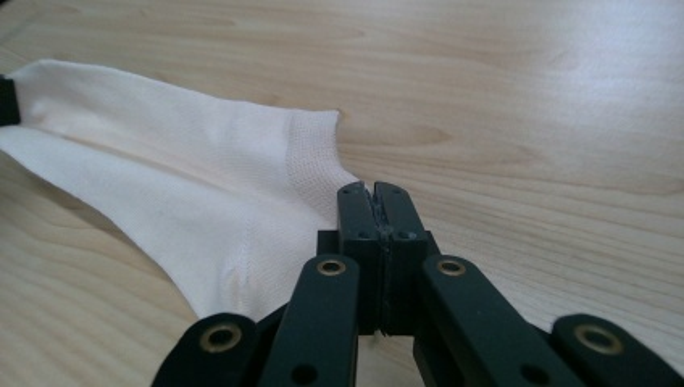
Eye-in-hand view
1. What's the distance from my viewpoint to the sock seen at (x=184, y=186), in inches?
Around 6.4in.
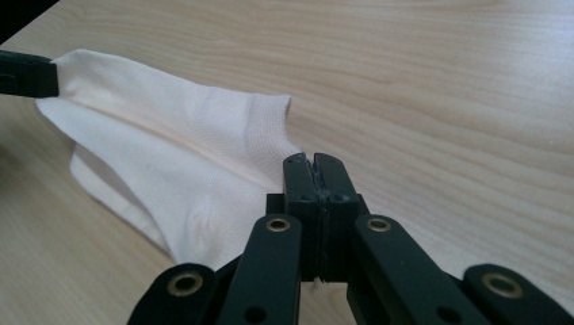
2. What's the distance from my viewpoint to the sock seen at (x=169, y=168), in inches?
Around 6.4in.
